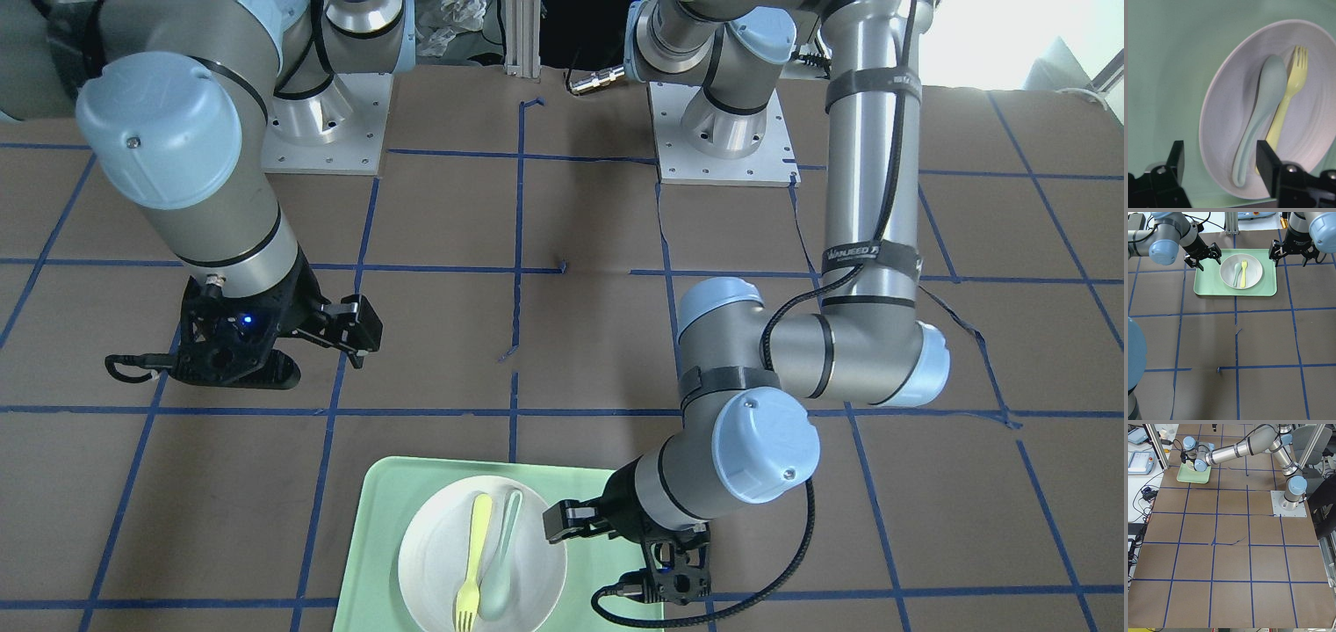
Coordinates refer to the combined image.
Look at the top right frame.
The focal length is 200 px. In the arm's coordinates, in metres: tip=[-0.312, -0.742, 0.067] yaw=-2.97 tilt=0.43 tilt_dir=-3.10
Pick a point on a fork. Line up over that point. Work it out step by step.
Fork: at (1284, 104)
Where the gripper would land: (1201, 133)
Offset right in the picture ≈ 0.103 m
Offset up in the picture ≈ 0.016 m
Picture right, in the arm's axes = (cos(yaw), sin(yaw)) = (cos(-2.97), sin(-2.97)) = (-0.985, -0.171)
Picture up, in the arm's axes = (-sin(yaw), cos(yaw)) = (0.171, -0.985)
Move = offset right * picture right + offset up * picture up = 0.103 * (-0.985, -0.171) + 0.016 * (0.171, -0.985) = (-0.099, -0.033) m
Target = tip + move = (-0.312, -0.742) + (-0.099, -0.033) = (-0.411, -0.775) m
Distance to move = sqrt((-0.099)^2 + (-0.033)^2) = 0.104 m
Lined up before moving (within 0.02 m)? 0.104 >= 0.02, so no
